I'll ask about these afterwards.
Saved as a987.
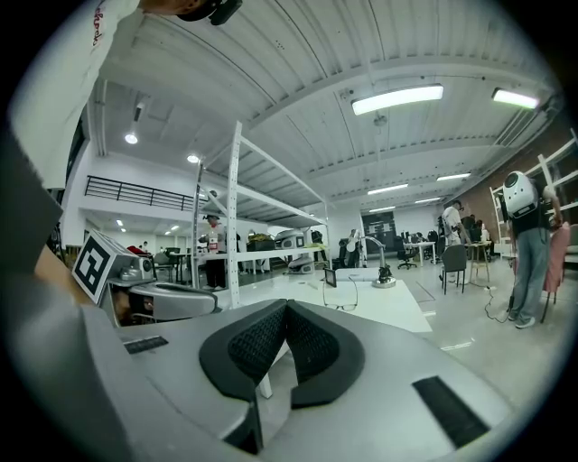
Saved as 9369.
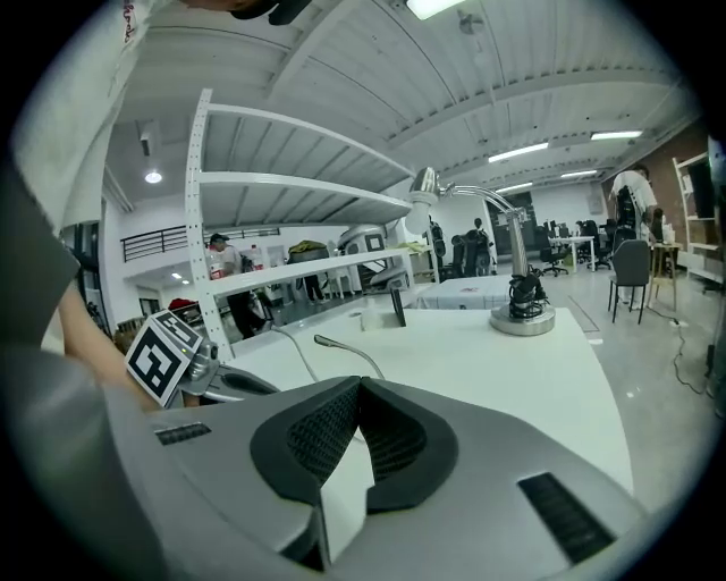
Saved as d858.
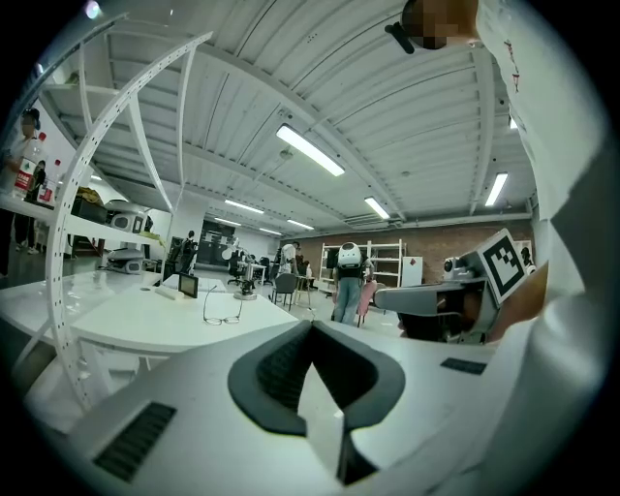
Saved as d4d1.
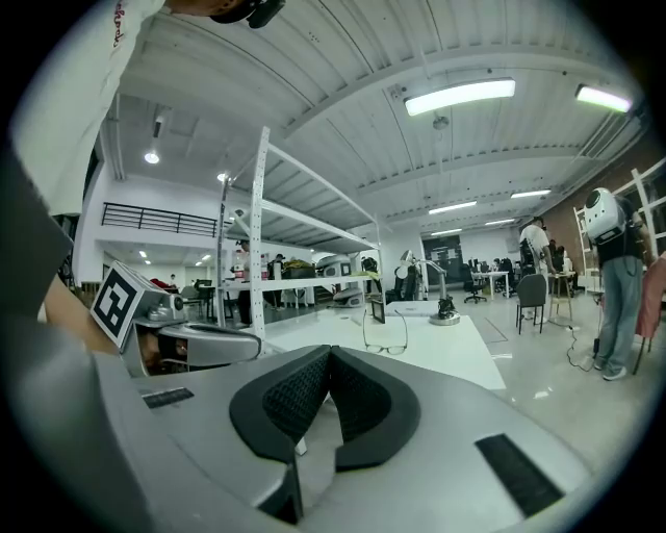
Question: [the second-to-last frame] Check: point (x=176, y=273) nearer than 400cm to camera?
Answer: Yes

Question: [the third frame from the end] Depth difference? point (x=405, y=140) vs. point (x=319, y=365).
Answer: 166cm

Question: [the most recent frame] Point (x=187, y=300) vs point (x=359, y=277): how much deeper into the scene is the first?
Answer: 136cm

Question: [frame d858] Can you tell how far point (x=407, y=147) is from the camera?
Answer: 174cm

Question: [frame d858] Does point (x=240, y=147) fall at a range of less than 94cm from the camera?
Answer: No

